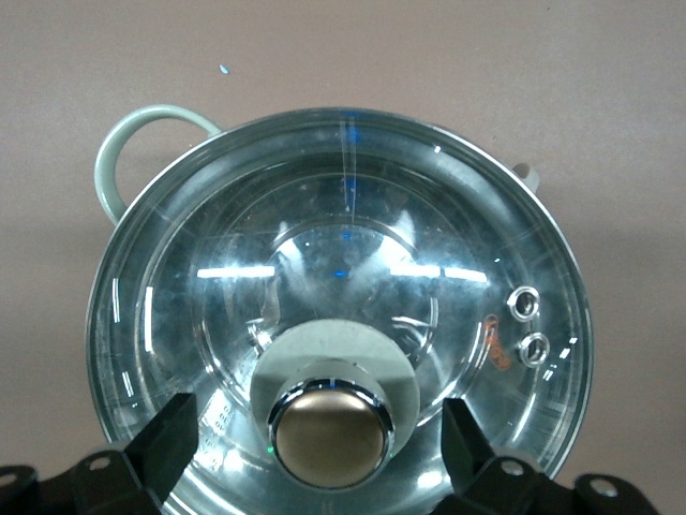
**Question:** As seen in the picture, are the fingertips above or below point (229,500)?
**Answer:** Above

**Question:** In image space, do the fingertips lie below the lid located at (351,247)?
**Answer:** Yes

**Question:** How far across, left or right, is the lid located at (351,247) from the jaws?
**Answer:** Right by 1.2 cm

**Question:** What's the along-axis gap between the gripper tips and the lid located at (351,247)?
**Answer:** 2.6 cm

